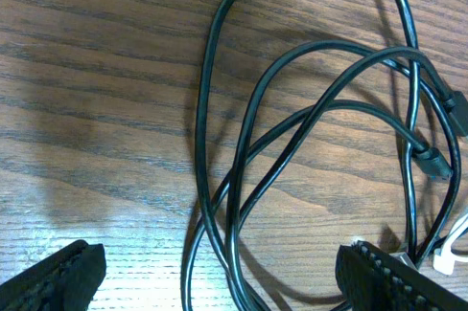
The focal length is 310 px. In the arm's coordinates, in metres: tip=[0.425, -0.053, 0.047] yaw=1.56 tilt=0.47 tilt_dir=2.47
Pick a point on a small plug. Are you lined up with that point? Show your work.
Small plug: at (462, 115)
Where the gripper would land: (186, 210)
Offset right in the image: about 0.157 m
Offset up in the image: about 0.047 m
Image right, in the arm's axes = (cos(yaw), sin(yaw)) = (cos(1.56), sin(1.56)) = (0.011, 1.000)
Image up, in the arm's axes = (-sin(yaw), cos(yaw)) = (-1.000, 0.011)
Move = offset right * image right + offset up * image up = 0.157 * (0.011, 1.000) + 0.047 * (-1.000, 0.011) = (-0.045, 0.158) m
Goal = tip + move = (0.425, -0.053) + (-0.045, 0.158) = (0.380, 0.105) m
Length of the move = sqrt((-0.045)^2 + 0.158^2) = 0.164 m
Lined up (within 0.02 m)? 0.164 >= 0.02, so no
